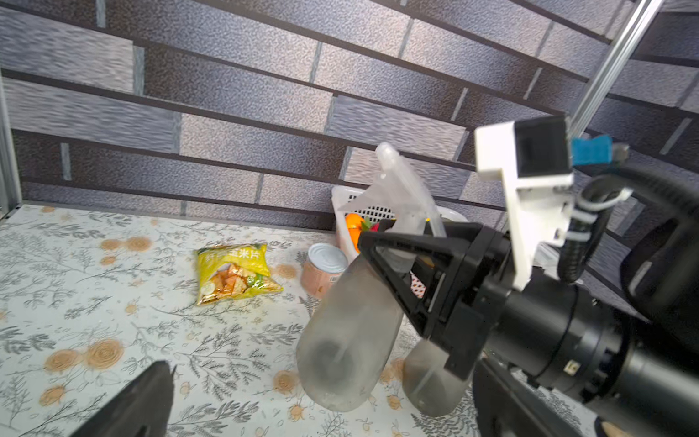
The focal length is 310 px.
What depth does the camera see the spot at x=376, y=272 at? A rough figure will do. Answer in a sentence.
I'd estimate 241 mm.
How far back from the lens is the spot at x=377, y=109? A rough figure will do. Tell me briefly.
671 mm or so.
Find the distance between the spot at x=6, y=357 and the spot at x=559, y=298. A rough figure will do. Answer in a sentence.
It comes to 524 mm.
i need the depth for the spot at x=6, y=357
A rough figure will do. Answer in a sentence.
Its depth is about 313 mm.
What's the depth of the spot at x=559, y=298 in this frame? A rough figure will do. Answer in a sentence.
Its depth is about 194 mm.
